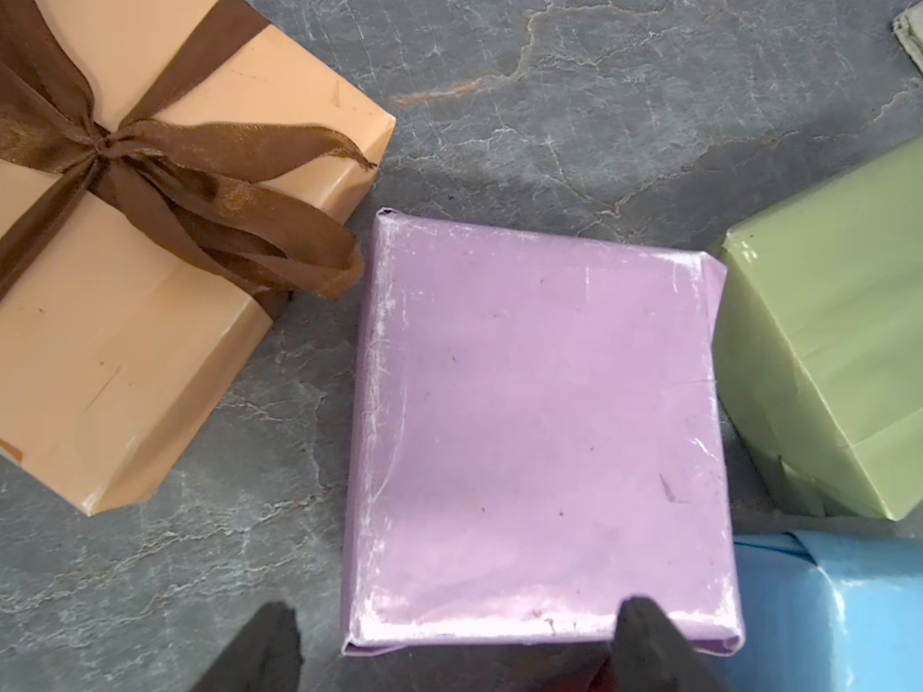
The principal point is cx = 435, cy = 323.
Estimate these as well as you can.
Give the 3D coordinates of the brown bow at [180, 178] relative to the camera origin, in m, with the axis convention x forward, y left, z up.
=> [0.191, 0.092, 0.047]
